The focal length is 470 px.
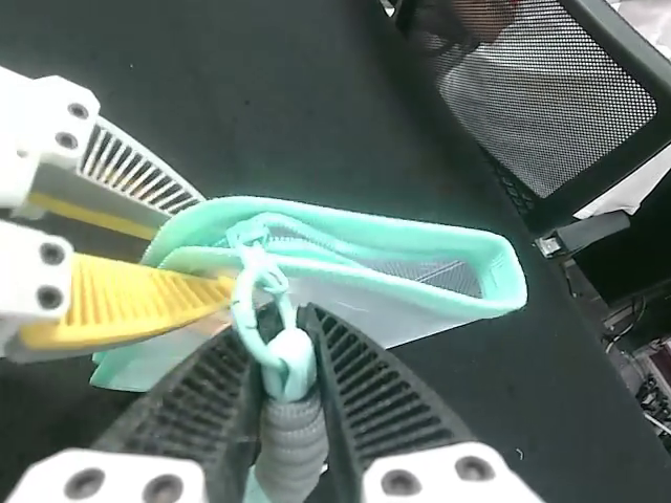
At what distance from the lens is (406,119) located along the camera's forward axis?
1.751 feet

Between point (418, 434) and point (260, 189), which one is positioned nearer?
point (418, 434)

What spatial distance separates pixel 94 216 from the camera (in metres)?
0.16

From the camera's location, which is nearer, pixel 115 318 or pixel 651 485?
pixel 115 318

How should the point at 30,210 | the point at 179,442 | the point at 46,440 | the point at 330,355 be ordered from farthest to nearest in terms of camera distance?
1. the point at 46,440
2. the point at 30,210
3. the point at 330,355
4. the point at 179,442

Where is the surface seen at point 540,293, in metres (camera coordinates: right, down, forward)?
(0.214, 0.051, 0.484)

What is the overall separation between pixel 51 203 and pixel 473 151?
48.9cm

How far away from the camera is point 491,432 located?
385mm

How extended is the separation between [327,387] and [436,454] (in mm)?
30

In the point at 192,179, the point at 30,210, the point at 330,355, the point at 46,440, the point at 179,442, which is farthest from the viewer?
the point at 192,179

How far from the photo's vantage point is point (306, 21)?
54.6 cm

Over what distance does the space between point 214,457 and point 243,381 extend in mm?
20

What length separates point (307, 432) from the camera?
11.6 cm

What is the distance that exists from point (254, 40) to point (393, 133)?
0.573 feet

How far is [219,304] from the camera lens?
157 millimetres

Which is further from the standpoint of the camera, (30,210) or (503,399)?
(503,399)

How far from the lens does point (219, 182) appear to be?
395 mm

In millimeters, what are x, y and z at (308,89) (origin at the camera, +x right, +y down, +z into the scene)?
(-21, -160, 493)

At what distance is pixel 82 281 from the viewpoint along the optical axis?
0.407ft

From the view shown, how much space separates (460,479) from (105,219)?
0.437ft

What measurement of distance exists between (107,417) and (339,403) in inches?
9.47

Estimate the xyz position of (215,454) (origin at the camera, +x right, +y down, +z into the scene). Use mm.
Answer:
(-19, 36, 81)

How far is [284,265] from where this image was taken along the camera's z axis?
14.0 cm
